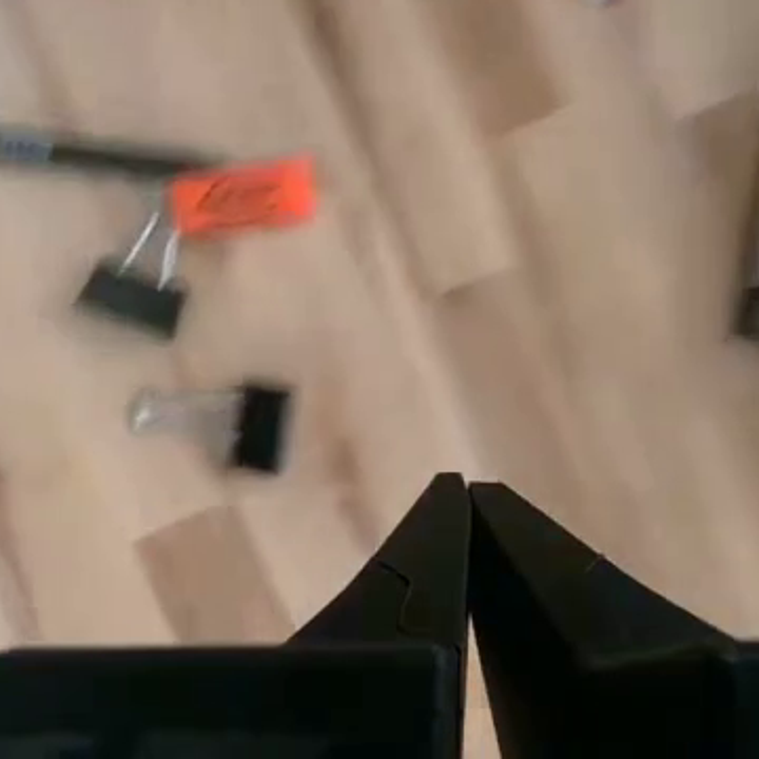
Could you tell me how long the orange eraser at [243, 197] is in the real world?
about 2.0 inches

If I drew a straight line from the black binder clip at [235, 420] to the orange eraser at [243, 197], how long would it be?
about 3.2 inches

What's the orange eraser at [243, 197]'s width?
about 0.8 inches

